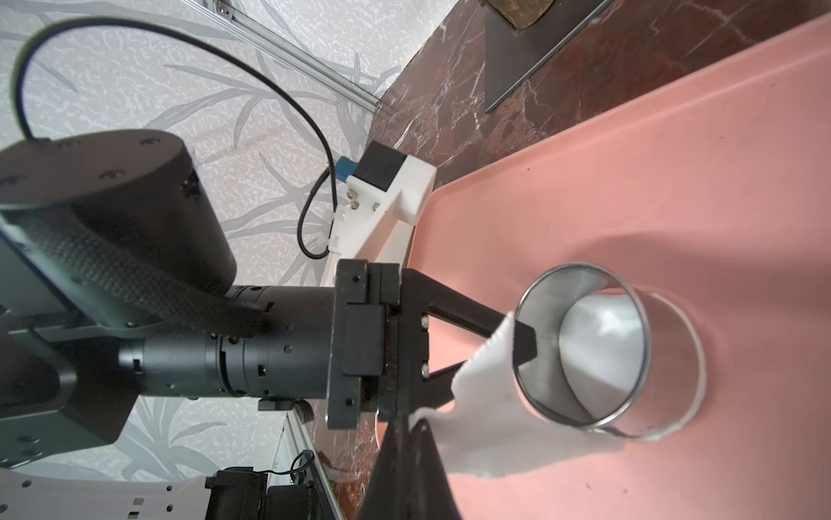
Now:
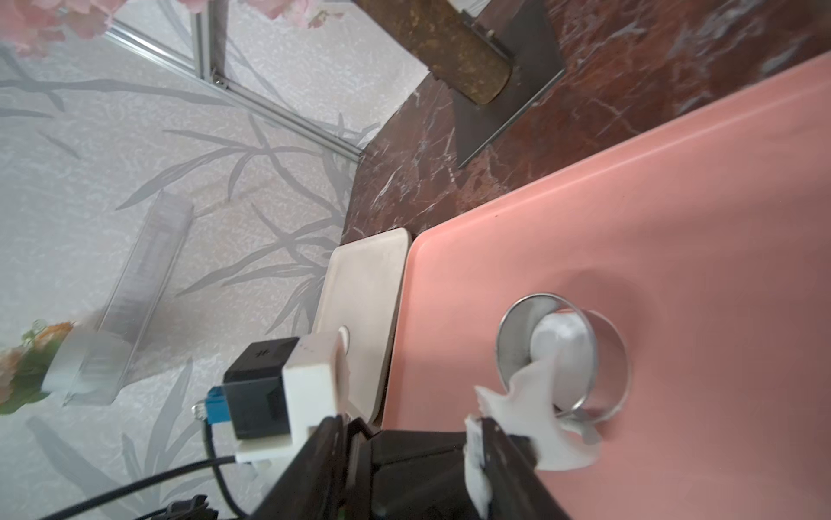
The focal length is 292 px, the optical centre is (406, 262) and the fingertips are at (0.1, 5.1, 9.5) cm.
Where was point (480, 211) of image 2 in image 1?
[508, 163]
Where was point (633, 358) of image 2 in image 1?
[710, 359]
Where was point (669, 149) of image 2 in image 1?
[812, 62]
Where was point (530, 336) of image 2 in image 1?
[561, 321]
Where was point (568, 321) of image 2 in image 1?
[615, 305]
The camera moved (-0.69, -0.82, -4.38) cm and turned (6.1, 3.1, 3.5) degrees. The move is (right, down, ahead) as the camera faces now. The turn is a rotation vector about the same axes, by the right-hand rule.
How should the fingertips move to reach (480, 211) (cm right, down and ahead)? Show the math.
Same point in image 1: (508, 163)
Lens distortion: small
With the camera's turn undone = (508, 163) rotated by (-6.1, -3.1, -3.5) degrees = (483, 193)
Parallax in y = 193 - 211 = -18 px
Pixels from centre = 193 - 262 = -69 px
Depth = (focal length * move down - pixels from centre * move ahead) / parallax = (292 * (-0.82) - (-69) * (-4.38)) / (-18) = (-239.44 - 302.22) / (-18) = -541.66 / (-18) = 30.1 cm
Right of the camera: about 7.7 cm
Down from the camera: about -4.8 cm
Offset = (right, down, depth) - fingertips = (7.7, -4.8, 30.1) - (0.1, 5.1, 9.5) = (7.6, -9.9, 20.6) cm
Between the fingers? no
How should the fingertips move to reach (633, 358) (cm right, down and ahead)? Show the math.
Same point in image 1: (710, 359)
Lens distortion: small
With the camera's turn undone = (710, 359) rotated by (-6.1, -3.1, -3.5) degrees = (695, 370)
Parallax in x = 695 - 633 = 62 px
Pixels from centre = 695 - 406 = 289 px
Depth = (focal length * move right - pixels from centre * move ahead) / parallax = (292 * (-0.69) - 289 * (-4.38)) / 62 = (-201.48 - (-1265.82)) / 62 = 1064.34 / 62 = 17.2 cm
Right of the camera: about 13.4 cm
Down from the camera: about 5.3 cm
Offset = (right, down, depth) - fingertips = (13.4, 5.3, 17.2) - (0.1, 5.1, 9.5) = (13.3, 0.2, 7.7) cm
Between the fingers? no
